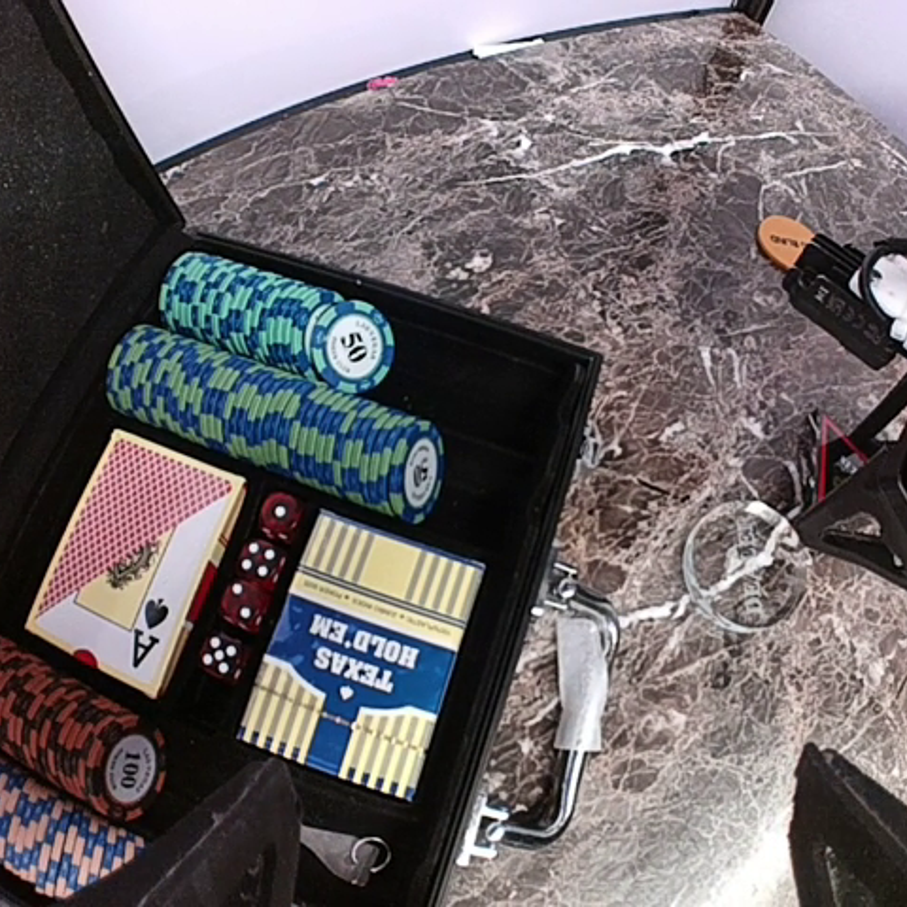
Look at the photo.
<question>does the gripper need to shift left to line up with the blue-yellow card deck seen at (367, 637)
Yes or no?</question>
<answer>Yes.</answer>
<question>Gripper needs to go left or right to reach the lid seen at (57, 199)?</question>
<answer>left</answer>
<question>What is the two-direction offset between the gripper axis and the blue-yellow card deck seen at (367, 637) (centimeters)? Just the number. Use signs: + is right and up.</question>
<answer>-6.0, -6.0</answer>
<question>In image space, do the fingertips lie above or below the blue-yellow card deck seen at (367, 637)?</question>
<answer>Below.</answer>
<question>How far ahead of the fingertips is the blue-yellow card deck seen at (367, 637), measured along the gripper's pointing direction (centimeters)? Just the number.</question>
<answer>11.1</answer>
